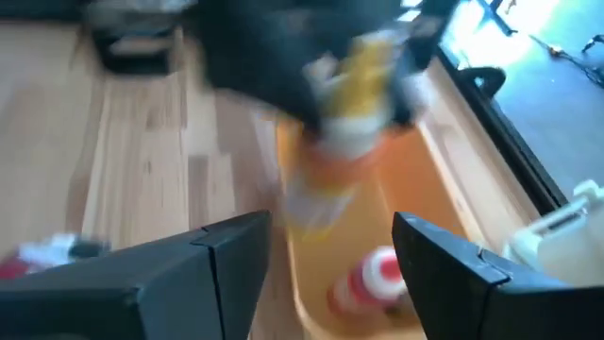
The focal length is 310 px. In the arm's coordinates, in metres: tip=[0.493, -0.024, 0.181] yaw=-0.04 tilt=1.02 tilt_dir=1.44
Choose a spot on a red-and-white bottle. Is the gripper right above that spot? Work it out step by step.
Red-and-white bottle: at (377, 274)
Spot straight below the gripper: (287, 326)
Error right in the picture ≈ 0.048 m
Error up in the picture ≈ 0.015 m
Picture right, in the arm's axes = (cos(yaw), sin(yaw)) = (cos(-0.04), sin(-0.04)) = (0.999, -0.040)
Picture up, in the arm's axes = (-sin(yaw), cos(yaw)) = (0.040, 0.999)
Move = error right × picture right + error up × picture up = 0.048 × (0.999, -0.040) + 0.015 × (0.040, 0.999) = (0.049, 0.013) m
Target = tip + move = (0.493, -0.024) + (0.049, 0.013) = (0.542, -0.011) m
Distance to move = √(0.049² + 0.013²) = 0.051 m
Lined up (within 0.02 m)? 0.051 ≥ 0.02, so no
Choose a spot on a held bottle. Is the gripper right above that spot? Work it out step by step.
Held bottle: at (354, 85)
Spot straight below the gripper: (287, 326)
Error right in the picture ≈ -0.001 m
Error up in the picture ≈ 0.028 m
Picture right, in the arm's axes = (cos(yaw), sin(yaw)) = (cos(-0.04), sin(-0.04)) = (0.999, -0.040)
Picture up, in the arm's axes = (-sin(yaw), cos(yaw)) = (0.040, 0.999)
Move = error right × picture right + error up × picture up = -0.001 × (0.999, -0.040) + 0.028 × (0.040, 0.999) = (0.000, 0.028) m
Target = tip + move = (0.493, -0.024) + (0.000, 0.028) = (0.493, 0.004) m
Distance to move = √(0.000² + 0.028²) = 0.028 m
Lined up (within 0.02 m)? 0.028 ≥ 0.02, so no
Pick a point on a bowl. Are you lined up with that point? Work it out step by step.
Bowl: at (415, 189)
Spot straight below the gripper: (287, 326)
Error right in the picture ≈ 0.121 m
Error up in the picture ≈ 0.122 m
Picture right, in the arm's axes = (cos(yaw), sin(yaw)) = (cos(-0.04), sin(-0.04)) = (0.999, -0.040)
Picture up, in the arm's axes = (-sin(yaw), cos(yaw)) = (0.040, 0.999)
Move = error right × picture right + error up × picture up = 0.121 × (0.999, -0.040) + 0.122 × (0.040, 0.999) = (0.126, 0.117) m
Target = tip + move = (0.493, -0.024) + (0.126, 0.117) = (0.619, 0.093) m
Distance to move = √(0.126² + 0.117²) = 0.172 m
Lined up (within 0.02 m)? 0.172 ≥ 0.02, so no
